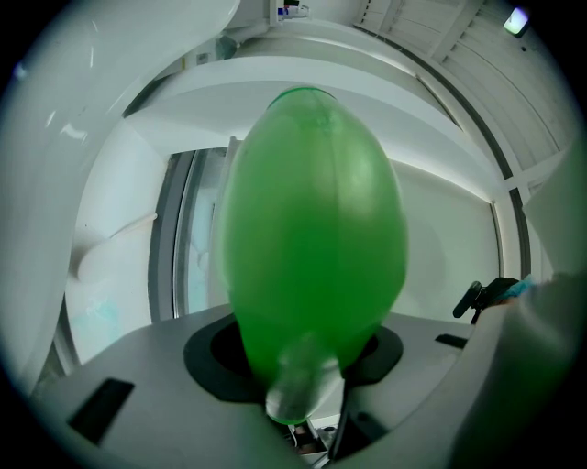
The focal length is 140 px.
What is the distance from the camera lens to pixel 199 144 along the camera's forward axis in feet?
0.612

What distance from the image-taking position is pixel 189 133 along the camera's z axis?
15.7cm
